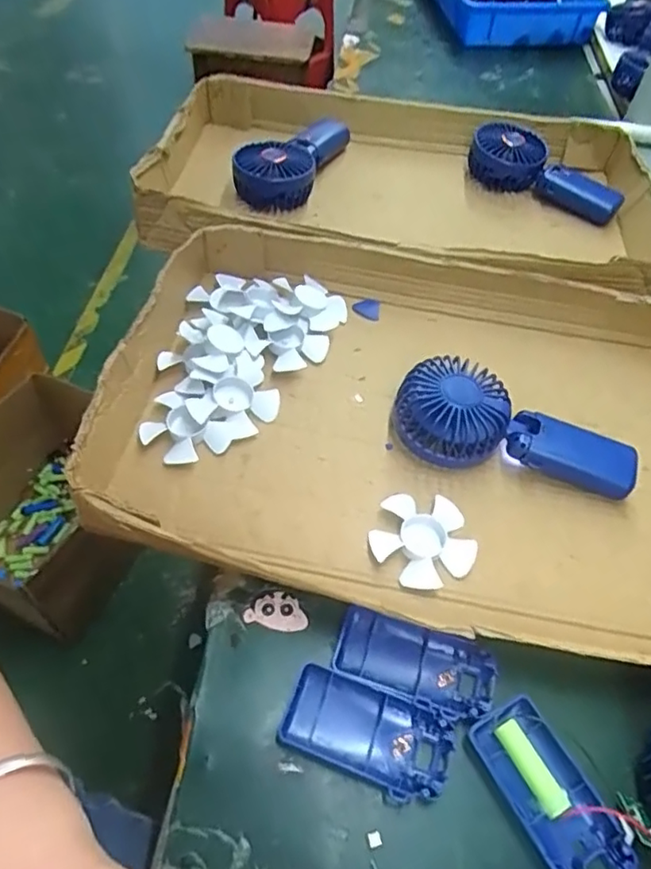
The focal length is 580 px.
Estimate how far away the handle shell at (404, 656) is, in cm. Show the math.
Edges: (337, 644), (494, 690)
Physical size ≈ 9.9 cm
Apparent size = sqrt((494 - 337)^2 + (690 - 644)^2) = 164 px
Depth = focal length * physical size / apparent size = 580 * 9.9 / 164 = 35.0 cm
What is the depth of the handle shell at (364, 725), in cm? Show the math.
Edges: (289, 703), (447, 772)
Physical size ≈ 9.8 cm
Apparent size = sqrt((447 - 289)^2 + (772 - 703)^2) = 172 px
Depth = focal length * physical size / apparent size = 580 * 9.8 / 172 = 33.0 cm
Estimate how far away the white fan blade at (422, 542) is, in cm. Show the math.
Edges: (367, 542), (477, 542)
Physical size ≈ 7.7 cm
Apparent size = 477 - 367 = 110 px
Depth = focal length * physical size / apparent size = 580 * 7.7 / 110 = 40.6 cm
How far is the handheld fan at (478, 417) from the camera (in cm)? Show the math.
Edges: (398, 392), (635, 485)
Physical size ≈ 19.7 cm
Apparent size = sqrt((635 - 398)^2 + (485 - 392)^2) = 255 px
Depth = focal length * physical size / apparent size = 580 * 19.7 / 255 = 44.8 cm
